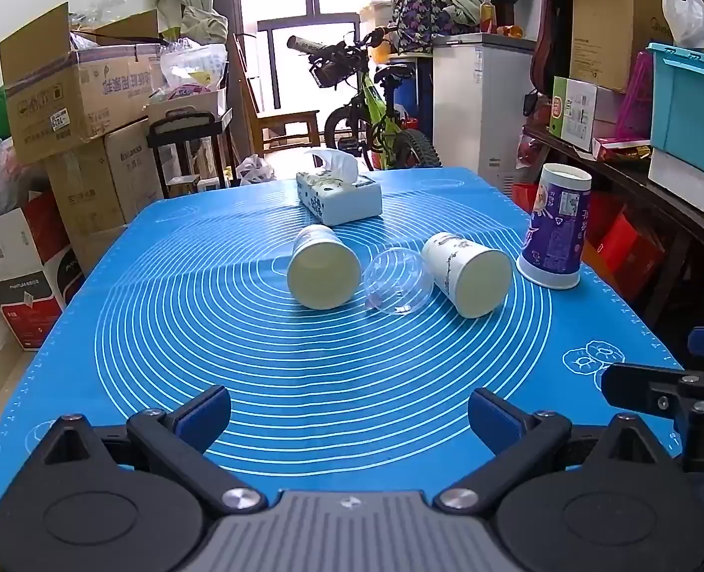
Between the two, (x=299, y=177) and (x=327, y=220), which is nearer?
(x=327, y=220)

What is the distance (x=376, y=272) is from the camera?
400 mm

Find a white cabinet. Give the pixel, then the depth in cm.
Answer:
[481, 100], 131.8 cm

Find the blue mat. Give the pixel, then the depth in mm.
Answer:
[152,334], 341 mm

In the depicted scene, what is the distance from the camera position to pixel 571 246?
13.56 inches

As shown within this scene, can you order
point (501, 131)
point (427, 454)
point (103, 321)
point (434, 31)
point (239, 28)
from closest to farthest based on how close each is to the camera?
1. point (427, 454)
2. point (103, 321)
3. point (501, 131)
4. point (434, 31)
5. point (239, 28)

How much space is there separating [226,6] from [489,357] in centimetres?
251.5

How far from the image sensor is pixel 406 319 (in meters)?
0.341

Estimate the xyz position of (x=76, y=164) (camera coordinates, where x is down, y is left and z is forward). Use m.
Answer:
(-0.324, 0.707, 0.729)

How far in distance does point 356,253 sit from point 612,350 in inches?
12.10

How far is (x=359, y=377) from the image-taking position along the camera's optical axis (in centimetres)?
28.7

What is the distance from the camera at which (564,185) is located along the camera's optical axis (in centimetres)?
31.9

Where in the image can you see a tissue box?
[339, 195]

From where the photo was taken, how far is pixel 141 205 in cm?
89.0

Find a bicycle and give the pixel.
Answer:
(381, 120)

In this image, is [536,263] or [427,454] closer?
[427,454]

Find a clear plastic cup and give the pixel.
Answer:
[397,281]

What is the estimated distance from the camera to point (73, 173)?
74.2cm

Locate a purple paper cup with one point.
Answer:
[555, 227]

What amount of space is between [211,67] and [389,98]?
1.839 ft

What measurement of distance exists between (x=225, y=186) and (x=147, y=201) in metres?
0.238

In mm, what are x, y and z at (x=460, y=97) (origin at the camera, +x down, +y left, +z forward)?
(-870, -495, 1509)

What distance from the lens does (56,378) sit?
0.286 metres
